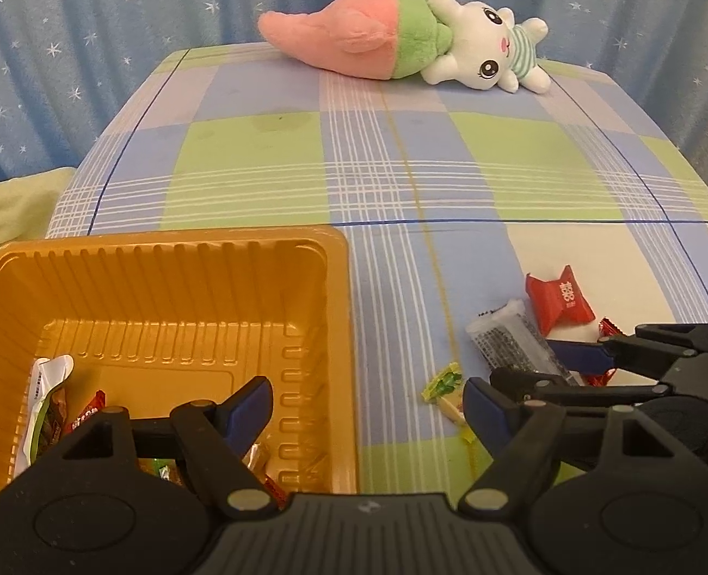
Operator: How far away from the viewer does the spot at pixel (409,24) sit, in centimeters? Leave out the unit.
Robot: 38.7
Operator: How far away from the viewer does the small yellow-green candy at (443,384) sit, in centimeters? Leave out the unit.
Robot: 23.7
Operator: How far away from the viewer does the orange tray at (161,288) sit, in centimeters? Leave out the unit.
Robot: 24.4
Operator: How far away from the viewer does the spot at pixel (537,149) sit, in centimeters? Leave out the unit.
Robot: 40.0
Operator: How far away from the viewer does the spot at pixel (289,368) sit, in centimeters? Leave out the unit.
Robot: 24.9
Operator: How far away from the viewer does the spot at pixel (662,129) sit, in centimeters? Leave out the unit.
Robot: 72.5
